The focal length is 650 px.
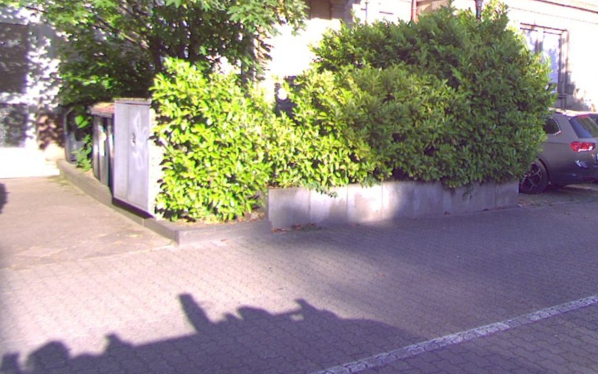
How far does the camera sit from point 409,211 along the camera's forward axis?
8184mm

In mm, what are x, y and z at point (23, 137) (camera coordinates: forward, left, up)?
(11843, 4484, 844)

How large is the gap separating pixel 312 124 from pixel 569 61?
13.8m

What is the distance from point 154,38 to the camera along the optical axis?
8.67m

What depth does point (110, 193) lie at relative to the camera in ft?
28.6

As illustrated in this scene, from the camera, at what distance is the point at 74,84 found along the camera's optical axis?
34.6ft

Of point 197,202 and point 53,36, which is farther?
point 53,36

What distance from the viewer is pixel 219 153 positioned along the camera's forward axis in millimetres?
6922

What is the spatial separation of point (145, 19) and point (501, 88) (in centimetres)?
459

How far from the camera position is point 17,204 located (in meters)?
8.94

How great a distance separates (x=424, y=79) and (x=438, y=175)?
3.99ft

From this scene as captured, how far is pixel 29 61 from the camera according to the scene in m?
11.9

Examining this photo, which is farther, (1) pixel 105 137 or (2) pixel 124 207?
(1) pixel 105 137

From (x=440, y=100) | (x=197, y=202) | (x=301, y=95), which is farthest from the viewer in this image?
(x=440, y=100)

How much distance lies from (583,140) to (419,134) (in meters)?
3.99

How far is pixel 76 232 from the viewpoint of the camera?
23.7 feet

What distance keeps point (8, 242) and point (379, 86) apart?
4073 millimetres

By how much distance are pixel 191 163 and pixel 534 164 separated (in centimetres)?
634

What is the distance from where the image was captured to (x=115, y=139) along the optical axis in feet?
27.0

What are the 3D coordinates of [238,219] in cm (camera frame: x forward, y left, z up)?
(716, 61, -31)

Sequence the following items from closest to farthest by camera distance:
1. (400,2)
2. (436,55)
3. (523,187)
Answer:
(436,55) < (523,187) < (400,2)

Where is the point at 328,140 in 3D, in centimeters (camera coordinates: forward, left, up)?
(740, -35, 51)

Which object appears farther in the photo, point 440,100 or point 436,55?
point 436,55
